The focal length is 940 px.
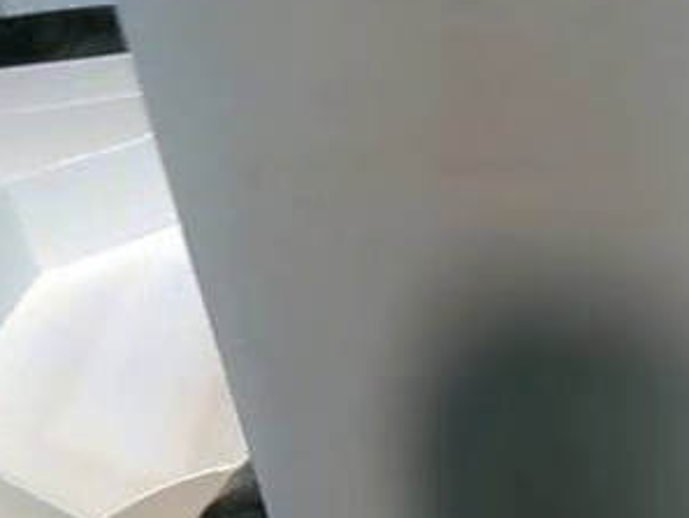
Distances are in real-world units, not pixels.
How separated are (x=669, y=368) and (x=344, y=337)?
0.02 meters

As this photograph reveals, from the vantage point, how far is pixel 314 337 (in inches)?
2.02

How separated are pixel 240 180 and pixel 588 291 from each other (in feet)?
0.06

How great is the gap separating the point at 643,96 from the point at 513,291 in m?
0.01

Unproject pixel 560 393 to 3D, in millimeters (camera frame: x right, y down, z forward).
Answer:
(12, 7, 49)

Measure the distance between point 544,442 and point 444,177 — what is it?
1.5 cm

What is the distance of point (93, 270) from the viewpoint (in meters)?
0.26

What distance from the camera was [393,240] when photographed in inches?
1.90

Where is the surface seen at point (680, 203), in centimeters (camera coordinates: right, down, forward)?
(1.7, -0.3, 4.7)

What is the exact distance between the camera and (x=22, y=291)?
256 millimetres

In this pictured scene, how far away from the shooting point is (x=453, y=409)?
5.0cm

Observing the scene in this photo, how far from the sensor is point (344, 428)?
0.05 m

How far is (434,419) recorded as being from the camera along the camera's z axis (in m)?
0.05

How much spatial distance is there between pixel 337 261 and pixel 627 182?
15 mm

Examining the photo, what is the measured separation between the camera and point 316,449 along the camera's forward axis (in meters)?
0.05

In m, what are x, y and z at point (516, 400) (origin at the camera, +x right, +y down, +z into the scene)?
(0.009, 0.008, 0.049)

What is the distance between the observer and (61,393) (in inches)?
8.57
